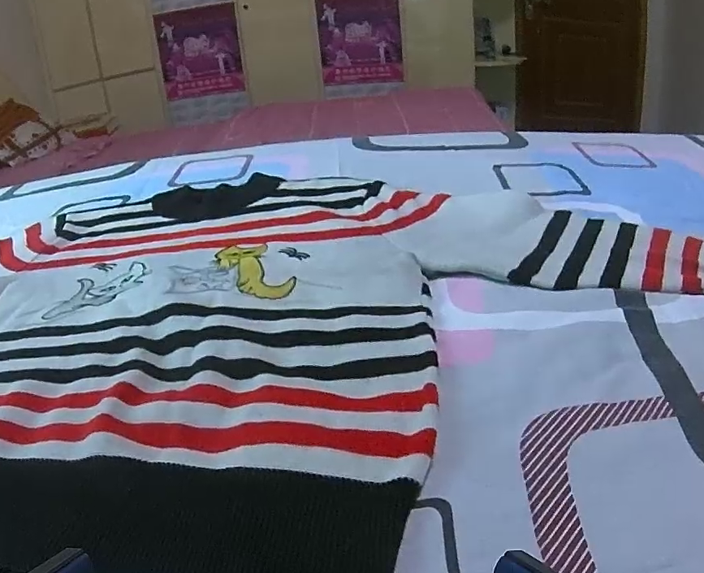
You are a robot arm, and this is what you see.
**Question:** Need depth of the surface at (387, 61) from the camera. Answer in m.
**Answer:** 2.797 meters

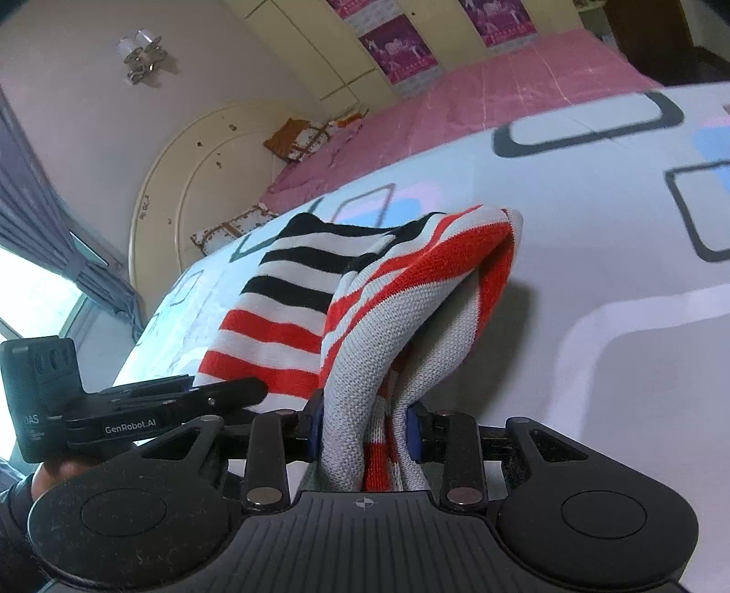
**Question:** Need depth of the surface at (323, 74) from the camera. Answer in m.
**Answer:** 2.055 meters

